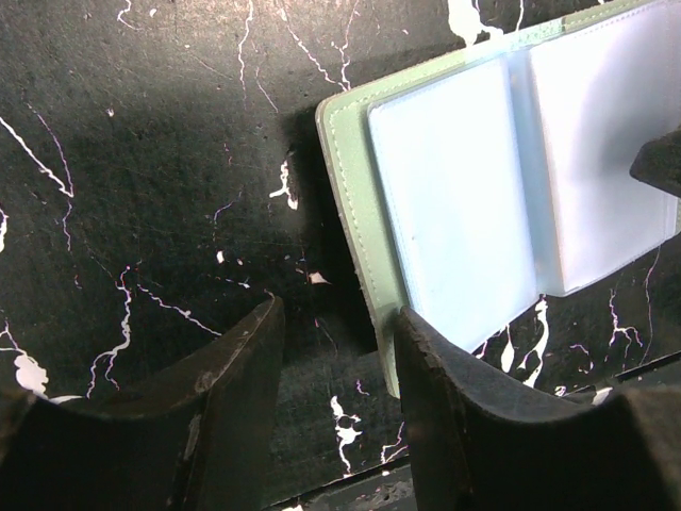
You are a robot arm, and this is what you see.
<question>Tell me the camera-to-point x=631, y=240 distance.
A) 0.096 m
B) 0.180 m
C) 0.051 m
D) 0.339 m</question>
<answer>B</answer>
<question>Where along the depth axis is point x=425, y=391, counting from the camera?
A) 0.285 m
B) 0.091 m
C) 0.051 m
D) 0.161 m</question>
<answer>B</answer>
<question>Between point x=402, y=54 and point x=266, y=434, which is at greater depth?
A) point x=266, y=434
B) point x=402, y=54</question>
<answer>B</answer>
